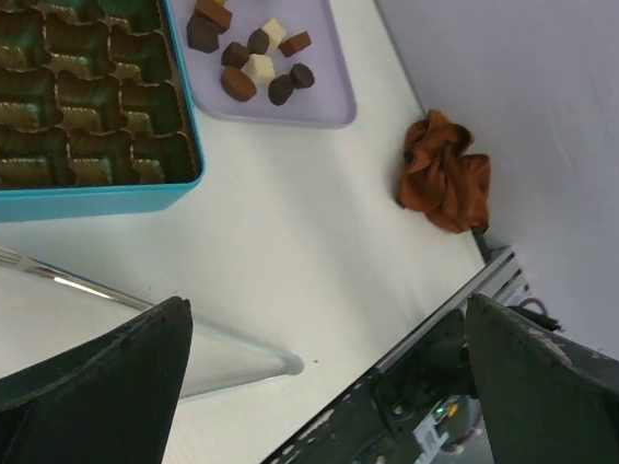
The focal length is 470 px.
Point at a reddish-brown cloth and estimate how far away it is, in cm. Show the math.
Location: (443, 174)
Edges: (442, 227), (447, 119)
Size in the image = sqrt((447 - 442)**2 + (227 - 119)**2) = 108 px
Real size ~ 14.8 cm
Distance = focal length * real size / size in the image = 470 * 14.8 / 108 = 64.4 cm
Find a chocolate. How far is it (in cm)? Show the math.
Location: (237, 83)
Edges: (222, 74), (254, 96)
Size in the image = sqrt((254 - 222)**2 + (96 - 74)**2) = 39 px
Real size ~ 3.5 cm
Distance = focal length * real size / size in the image = 470 * 3.5 / 39 = 42.2 cm
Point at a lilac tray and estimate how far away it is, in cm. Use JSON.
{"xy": [320, 105], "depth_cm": 54.6}
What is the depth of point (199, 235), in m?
0.41
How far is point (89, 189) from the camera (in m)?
0.30
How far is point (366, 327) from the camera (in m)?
0.52
